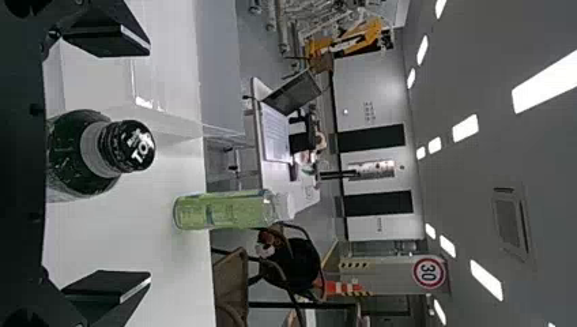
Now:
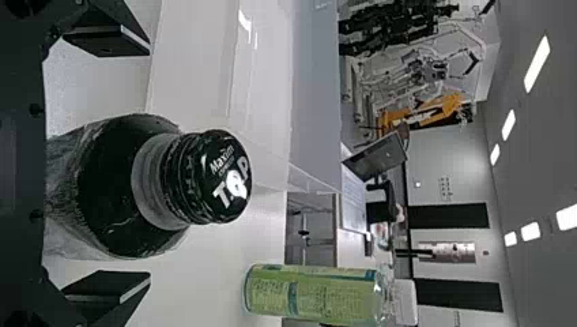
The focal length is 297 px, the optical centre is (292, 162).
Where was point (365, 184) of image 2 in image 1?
[287, 118]
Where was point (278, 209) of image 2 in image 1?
[197, 153]
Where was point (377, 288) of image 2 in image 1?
[266, 200]
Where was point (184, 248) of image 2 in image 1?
[119, 190]
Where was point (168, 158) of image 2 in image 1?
[101, 140]
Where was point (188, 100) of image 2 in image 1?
[102, 84]
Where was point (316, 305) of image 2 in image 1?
[226, 217]
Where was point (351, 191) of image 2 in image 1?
[273, 126]
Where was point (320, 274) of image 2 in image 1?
[227, 196]
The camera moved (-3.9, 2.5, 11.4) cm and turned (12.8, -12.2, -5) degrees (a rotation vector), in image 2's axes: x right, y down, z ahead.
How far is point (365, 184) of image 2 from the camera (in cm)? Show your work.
Same point in image 1: (287, 118)
Lens distortion: small
Without the rotation = (287, 118) rotated by (-12.8, 12.2, 5) degrees = (352, 187)
Parallax in x = 352 - 365 = -13 px
Pixels from centre = 352 - 292 = 60 px
Depth = (focal length * move right - pixels from centre * move ahead) / parallax = (297 * (-3.9) - 60 * 11.4) / (-13) = (-1158.3 - 684) / (-13) = -1842.3 / (-13) = 141.7 cm
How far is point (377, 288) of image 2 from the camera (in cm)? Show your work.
Same point in image 1: (266, 200)
Lens distortion: small
Without the rotation = (266, 200) rotated by (-12.8, 12.2, 5) degrees = (324, 271)
Parallax in x = 324 - 377 = -53 px
Pixels from centre = 324 - 292 = 32 px
Depth = (focal length * move right - pixels from centre * move ahead) / parallax = (297 * (-3.9) - 32 * 11.4) / (-53) = (-1158.3 - 364.8) / (-53) = -1523.1 / (-53) = 28.7 cm
